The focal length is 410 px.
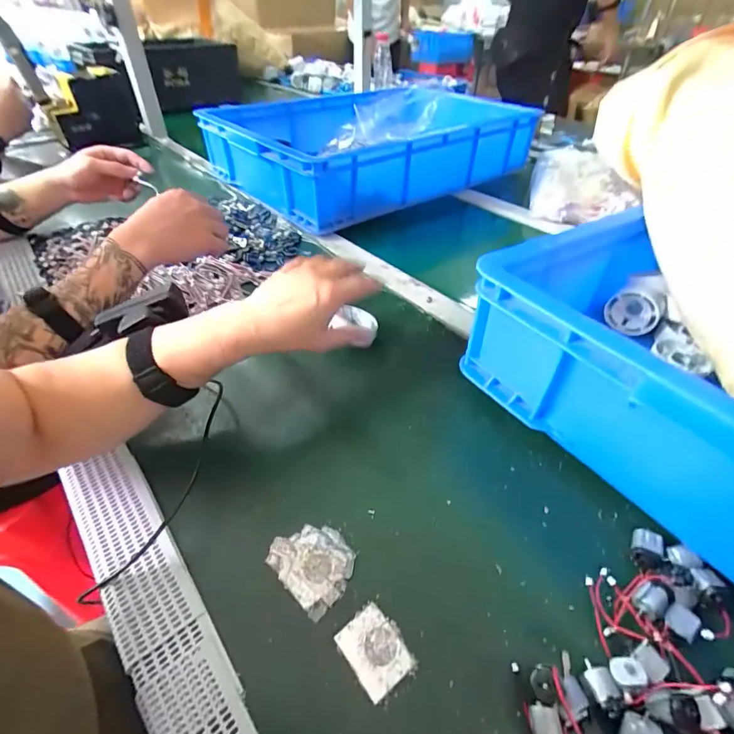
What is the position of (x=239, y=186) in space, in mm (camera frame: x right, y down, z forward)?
(-259, -368, 836)

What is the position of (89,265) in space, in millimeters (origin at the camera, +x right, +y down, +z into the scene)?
(-304, -111, 448)

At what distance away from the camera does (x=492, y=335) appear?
0.379 meters

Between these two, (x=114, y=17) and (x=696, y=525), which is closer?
(x=696, y=525)

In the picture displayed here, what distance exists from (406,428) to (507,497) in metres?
0.115

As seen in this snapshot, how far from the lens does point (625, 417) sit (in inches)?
11.50

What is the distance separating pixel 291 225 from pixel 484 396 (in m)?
0.480

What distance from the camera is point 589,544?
320 mm

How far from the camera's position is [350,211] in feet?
2.322

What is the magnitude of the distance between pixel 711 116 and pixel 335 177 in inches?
18.85

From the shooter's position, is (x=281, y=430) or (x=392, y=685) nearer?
(x=392, y=685)

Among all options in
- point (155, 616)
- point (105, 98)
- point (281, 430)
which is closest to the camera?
point (155, 616)

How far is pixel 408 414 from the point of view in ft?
1.409

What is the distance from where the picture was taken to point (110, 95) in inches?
42.60

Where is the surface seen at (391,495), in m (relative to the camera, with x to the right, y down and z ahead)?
(0.023, 0.117, 0.372)

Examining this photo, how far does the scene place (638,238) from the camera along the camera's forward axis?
0.463m

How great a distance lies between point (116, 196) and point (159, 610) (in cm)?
62.7

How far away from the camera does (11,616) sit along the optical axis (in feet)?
0.637

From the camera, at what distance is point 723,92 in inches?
17.46

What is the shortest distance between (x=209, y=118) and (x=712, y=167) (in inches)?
32.28

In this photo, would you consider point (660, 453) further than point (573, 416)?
No

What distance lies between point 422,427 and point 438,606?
164 mm

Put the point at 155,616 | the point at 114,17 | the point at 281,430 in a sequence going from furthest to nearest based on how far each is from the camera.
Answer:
the point at 114,17, the point at 281,430, the point at 155,616
